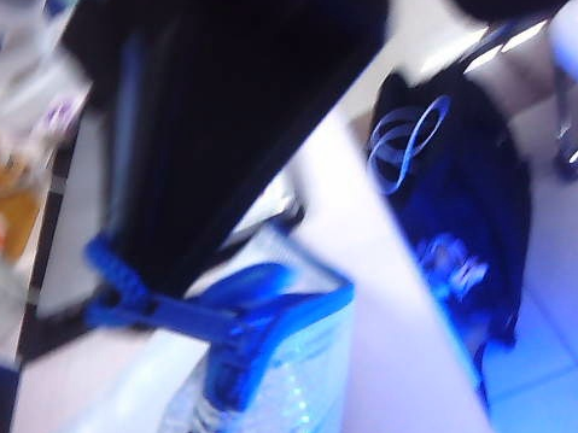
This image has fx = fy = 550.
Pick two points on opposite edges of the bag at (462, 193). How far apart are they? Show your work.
Actual span ≈ 47.0 cm
Endpoints: (403, 78), (519, 305)
Apparent span = √((519 - 403)² + (305 - 78)²) = 255 px
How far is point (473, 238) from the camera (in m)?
0.93
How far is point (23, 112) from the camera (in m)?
0.70
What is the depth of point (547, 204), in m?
1.15
